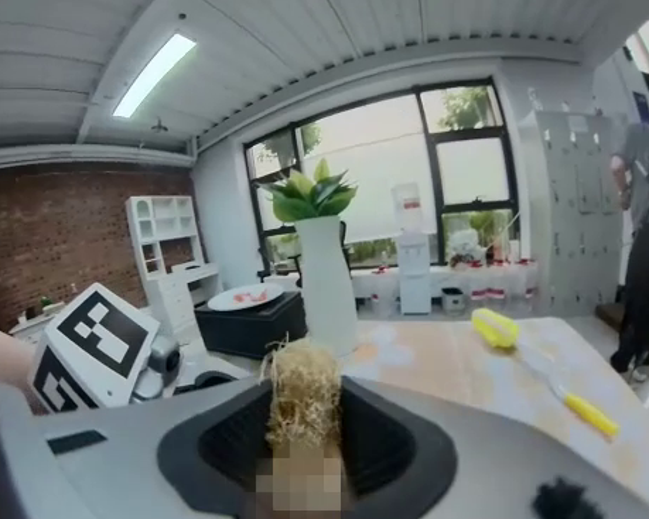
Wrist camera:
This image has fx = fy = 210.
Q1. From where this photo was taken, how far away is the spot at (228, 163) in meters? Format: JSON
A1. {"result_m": 2.99}

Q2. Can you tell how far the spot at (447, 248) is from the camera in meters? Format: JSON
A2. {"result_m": 2.39}

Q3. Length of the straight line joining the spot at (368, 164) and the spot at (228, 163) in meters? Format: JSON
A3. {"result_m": 2.11}

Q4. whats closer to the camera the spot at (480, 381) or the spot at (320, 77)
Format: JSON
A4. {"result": "spot at (480, 381)"}

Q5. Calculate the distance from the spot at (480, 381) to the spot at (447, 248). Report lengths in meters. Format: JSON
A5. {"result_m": 2.53}

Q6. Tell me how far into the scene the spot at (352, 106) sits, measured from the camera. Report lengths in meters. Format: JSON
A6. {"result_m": 2.45}

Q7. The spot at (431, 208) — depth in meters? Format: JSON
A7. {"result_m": 2.39}

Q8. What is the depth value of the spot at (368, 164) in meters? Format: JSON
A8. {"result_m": 2.57}

